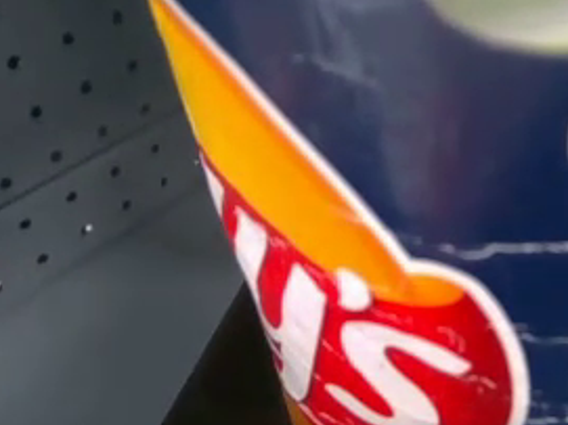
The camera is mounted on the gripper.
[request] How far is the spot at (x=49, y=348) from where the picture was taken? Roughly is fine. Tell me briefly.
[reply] About 37cm from the camera.
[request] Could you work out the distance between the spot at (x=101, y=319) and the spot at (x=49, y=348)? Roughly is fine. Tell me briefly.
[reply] 3cm
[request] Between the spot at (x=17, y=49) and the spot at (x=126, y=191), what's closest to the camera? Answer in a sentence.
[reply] The closer one is the spot at (x=17, y=49).
